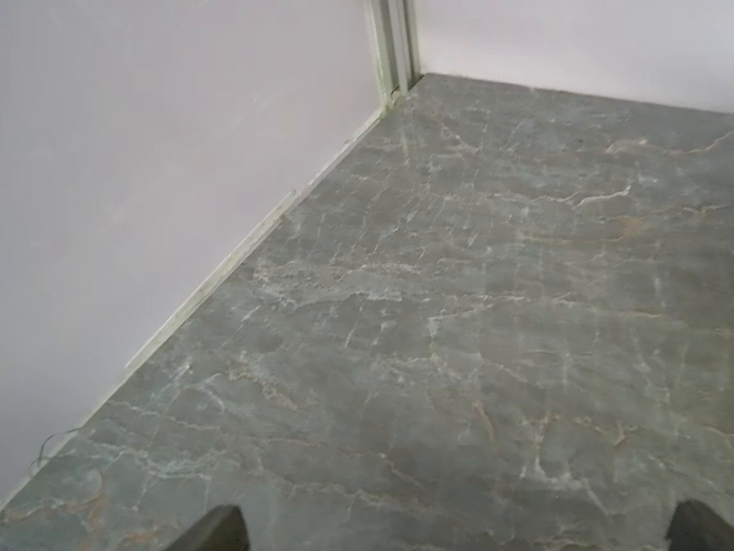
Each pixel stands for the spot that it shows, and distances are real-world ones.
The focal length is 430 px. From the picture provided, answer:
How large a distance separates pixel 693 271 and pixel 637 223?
1.80 inches

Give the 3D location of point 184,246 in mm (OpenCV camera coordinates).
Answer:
(-118, -18, 323)

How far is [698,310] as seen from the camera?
0.20m

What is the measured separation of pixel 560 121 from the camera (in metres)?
0.34

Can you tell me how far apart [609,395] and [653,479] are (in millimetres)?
37

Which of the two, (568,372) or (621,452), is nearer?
(621,452)

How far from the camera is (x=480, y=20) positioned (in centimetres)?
40.7

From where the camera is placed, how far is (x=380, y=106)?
463 mm

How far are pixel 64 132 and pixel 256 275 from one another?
114 mm

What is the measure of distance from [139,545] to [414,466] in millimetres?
113

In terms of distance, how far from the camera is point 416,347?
22.4 cm

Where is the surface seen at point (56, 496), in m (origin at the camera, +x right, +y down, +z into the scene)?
(-0.132, 0.091, 0.217)

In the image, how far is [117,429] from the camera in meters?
0.23

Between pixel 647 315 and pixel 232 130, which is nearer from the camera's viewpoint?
pixel 647 315

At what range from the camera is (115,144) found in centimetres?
27.8

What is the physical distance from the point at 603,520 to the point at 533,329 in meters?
0.09

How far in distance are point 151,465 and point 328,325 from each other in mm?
98

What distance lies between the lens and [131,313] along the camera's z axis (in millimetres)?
303

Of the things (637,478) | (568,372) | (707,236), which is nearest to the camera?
(637,478)

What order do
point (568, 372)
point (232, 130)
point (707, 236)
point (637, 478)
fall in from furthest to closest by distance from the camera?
point (232, 130)
point (707, 236)
point (568, 372)
point (637, 478)

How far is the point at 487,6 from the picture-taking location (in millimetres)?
395

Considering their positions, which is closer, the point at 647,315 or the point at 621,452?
the point at 621,452

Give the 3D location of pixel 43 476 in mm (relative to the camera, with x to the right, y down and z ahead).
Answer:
(-142, 86, 225)
